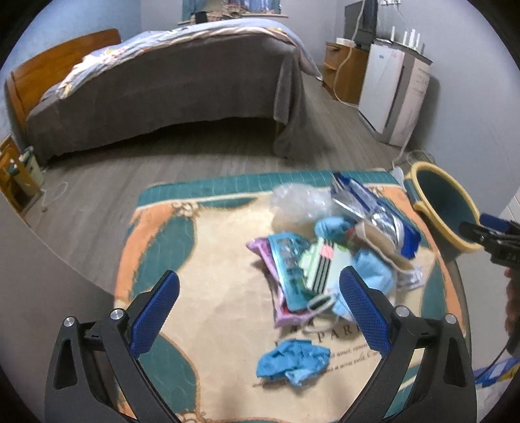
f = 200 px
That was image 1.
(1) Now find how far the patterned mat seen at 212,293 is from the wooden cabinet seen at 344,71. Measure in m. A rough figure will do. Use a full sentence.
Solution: In the real scene, the wooden cabinet seen at 344,71 and the patterned mat seen at 212,293 are separated by 1.65 metres, point to point.
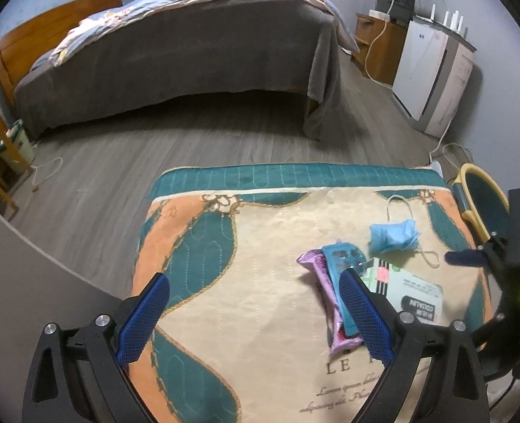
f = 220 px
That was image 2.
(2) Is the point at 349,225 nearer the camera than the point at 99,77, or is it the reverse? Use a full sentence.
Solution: In this photo, of the point at 349,225 and the point at 99,77, the one closer to the camera is the point at 349,225.
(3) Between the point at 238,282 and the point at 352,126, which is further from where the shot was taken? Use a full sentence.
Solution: Of the point at 352,126 and the point at 238,282, the more distant from the viewpoint is the point at 352,126.
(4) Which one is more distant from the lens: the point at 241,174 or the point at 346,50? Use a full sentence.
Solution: Of the point at 241,174 and the point at 346,50, the camera is farther from the point at 346,50.
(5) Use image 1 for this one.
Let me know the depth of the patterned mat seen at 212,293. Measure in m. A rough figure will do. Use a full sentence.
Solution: Seen from the camera, the patterned mat seen at 212,293 lies at a depth of 0.22 metres.
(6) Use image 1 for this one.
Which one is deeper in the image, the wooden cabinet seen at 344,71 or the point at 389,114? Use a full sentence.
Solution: When the point at 389,114 and the wooden cabinet seen at 344,71 are compared by camera distance, the farther is the wooden cabinet seen at 344,71.
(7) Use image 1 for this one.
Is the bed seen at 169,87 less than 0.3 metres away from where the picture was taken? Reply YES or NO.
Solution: NO
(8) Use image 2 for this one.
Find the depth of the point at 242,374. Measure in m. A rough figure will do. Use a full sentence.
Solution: Relative to the camera, the point at 242,374 sits at a depth of 0.16 metres.
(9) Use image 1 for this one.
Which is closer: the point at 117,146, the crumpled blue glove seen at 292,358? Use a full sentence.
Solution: Comparing how far the point at 117,146 and the crumpled blue glove seen at 292,358 are from the camera, the nearer is the crumpled blue glove seen at 292,358.
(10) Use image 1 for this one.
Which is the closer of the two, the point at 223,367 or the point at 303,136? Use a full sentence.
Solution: Between the point at 223,367 and the point at 303,136, the one closer to the camera is the point at 223,367.
